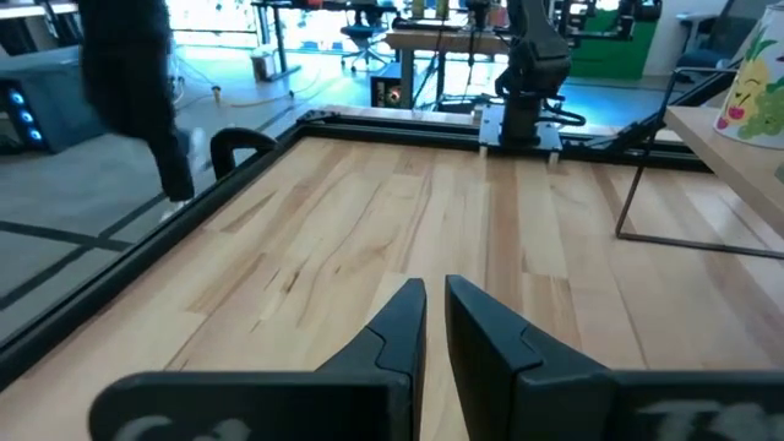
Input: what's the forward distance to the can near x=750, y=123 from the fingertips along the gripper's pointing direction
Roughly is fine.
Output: 19 centimeters more.
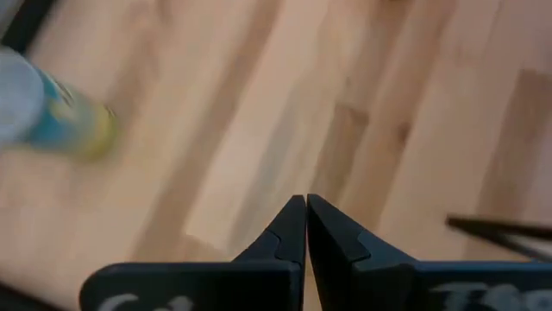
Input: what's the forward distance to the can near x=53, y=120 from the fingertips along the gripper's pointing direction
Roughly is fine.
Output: 11 centimeters more.
